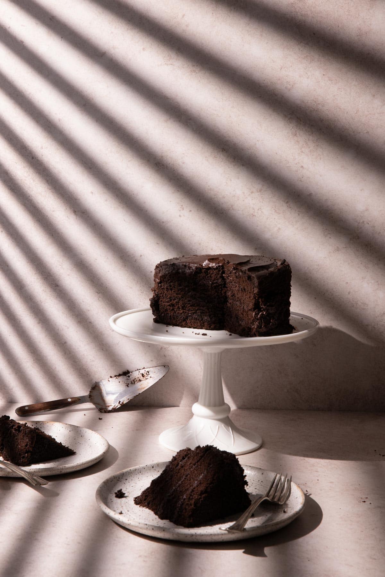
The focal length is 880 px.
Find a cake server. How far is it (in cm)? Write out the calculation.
Pixel: (104, 392)
Endpoints: (17, 414), (166, 372)
Apparent size = √((166 − 17)² + (414 − 372)²) = 155 px
Actual size ≈ 21.4 cm
Distance = focal length × actual size ÷ apparent size = 880 × 21.4 ÷ 155 = 121.5 cm
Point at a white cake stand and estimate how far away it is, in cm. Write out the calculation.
Pixel: (212, 386)
Endpoints: (148, 308), (257, 448)
Apparent size = √((257 − 148)² + (448 − 308)²) = 177 px
Actual size ≈ 21.7 cm
Distance = focal length × actual size ÷ apparent size = 880 × 21.7 ÷ 177 = 107.9 cm
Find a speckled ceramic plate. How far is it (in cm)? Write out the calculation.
Pixel: (205, 532)
Endpoints: (96, 499), (299, 513)
Apparent size = √((299 − 96)² + (513 − 499)²) = 203 px
Actual size ≈ 20.2 cm
Distance = focal length × actual size ÷ apparent size = 880 × 20.2 ÷ 203 = 87.6 cm
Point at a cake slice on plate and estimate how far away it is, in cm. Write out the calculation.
Pixel: (197, 487)
Endpoints: (135, 502), (243, 476)
Apparent size = √((243 − 135)² + (502 − 476)²) = 111 px
Actual size ≈ 11.1 cm
Distance = focal length × actual size ÷ apparent size = 880 × 11.1 ÷ 111 = 88.0 cm
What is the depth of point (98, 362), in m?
1.242
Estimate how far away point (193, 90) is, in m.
1.163
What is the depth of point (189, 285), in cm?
106.8
